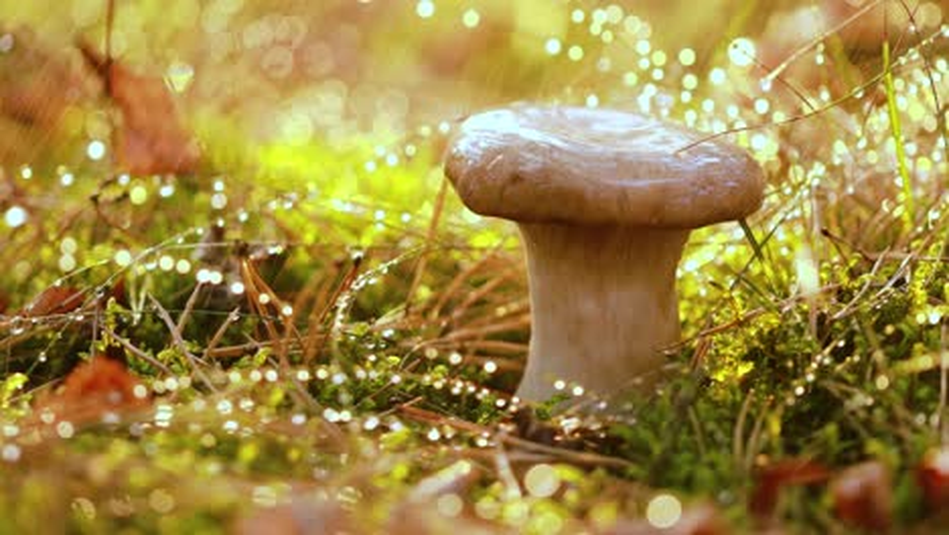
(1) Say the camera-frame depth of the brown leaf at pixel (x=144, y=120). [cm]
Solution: 45.9 cm or so.
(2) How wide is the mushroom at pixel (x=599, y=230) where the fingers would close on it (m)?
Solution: I'd say 0.060 m.
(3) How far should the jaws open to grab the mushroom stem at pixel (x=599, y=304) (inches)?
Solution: Somewhere near 1.4 in.
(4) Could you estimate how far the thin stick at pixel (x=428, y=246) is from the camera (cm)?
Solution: Roughly 36.5 cm.
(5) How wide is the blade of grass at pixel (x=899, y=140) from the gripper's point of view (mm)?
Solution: 2 mm or so.
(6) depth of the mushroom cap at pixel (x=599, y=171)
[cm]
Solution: The camera is 29.9 cm from the mushroom cap at pixel (x=599, y=171).
